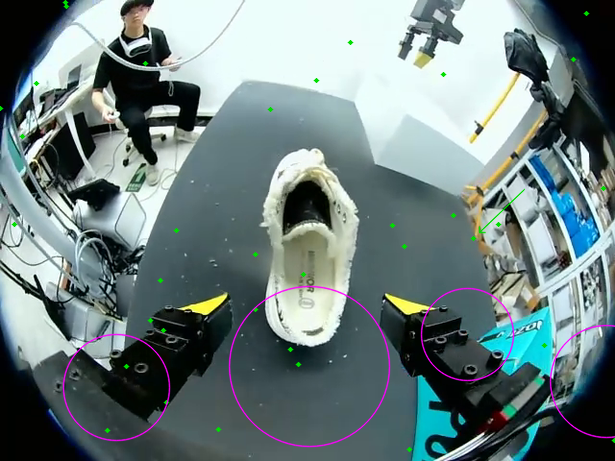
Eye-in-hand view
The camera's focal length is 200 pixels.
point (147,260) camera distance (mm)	196
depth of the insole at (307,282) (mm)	222
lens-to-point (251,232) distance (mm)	258
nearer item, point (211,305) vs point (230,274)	point (211,305)
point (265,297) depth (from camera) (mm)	220
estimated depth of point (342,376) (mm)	189
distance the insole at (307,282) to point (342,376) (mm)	123
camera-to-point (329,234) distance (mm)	196
